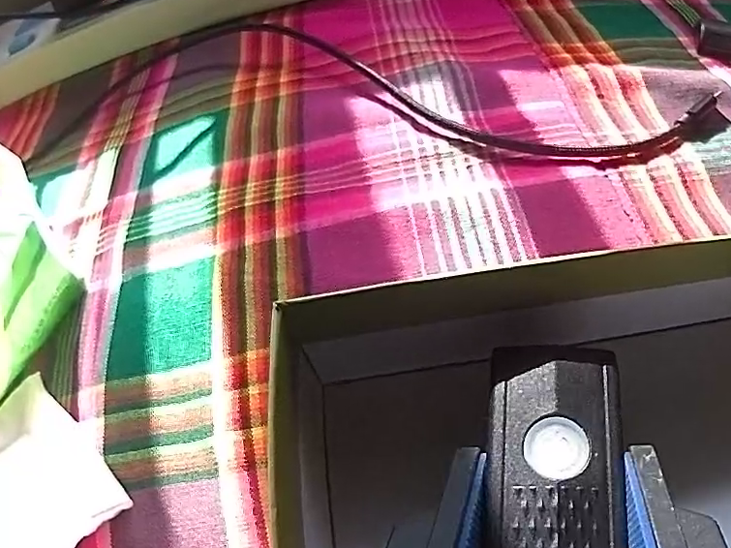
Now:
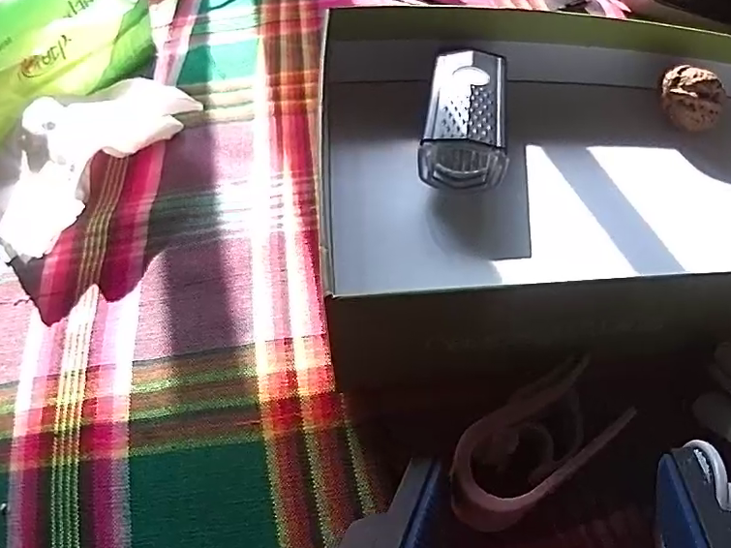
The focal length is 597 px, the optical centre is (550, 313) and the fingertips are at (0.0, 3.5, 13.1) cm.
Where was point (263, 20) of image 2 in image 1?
[223, 206]
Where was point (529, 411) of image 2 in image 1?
out of view
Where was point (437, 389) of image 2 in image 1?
out of view
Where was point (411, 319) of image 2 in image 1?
out of view
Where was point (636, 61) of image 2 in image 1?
out of view
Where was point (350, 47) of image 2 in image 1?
[342, 349]
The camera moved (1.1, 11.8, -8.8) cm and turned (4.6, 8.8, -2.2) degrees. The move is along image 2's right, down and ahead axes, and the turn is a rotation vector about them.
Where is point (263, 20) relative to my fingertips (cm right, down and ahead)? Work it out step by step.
In image 1: (223, 206)
Lens distortion: too large to triangulate
Depth by eye ≈ 24.2 cm
Right of the camera ≈ -14.0 cm
Down from the camera ≈ -14.3 cm
From the fingertips = (right, down, depth) - fingertips = (-14.0, -14.3, 24.2) - (0.0, 3.5, 13.1) = (-14.0, -17.8, 11.1) cm
Would closing now pinch that exact spot? no
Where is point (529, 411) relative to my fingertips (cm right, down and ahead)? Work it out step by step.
In image 1: out of view, so can't triangulate
Depth by eye ≈ 13.2 cm
Right of the camera = (x - centre x) * depth / focal length = (529 - 550) * 13.2 / 597 = -0.5 cm
Down from the camera = (y - centre y) * depth / focal length = (411 - 313) * 13.2 / 597 = 2.2 cm
From the fingertips = (right, down, depth) - fingertips = (-0.5, 2.2, 13.2) - (0.0, 3.5, 13.1) = (-0.5, -1.3, 0.1) cm
Would closing now pinch that exact spot? maybe
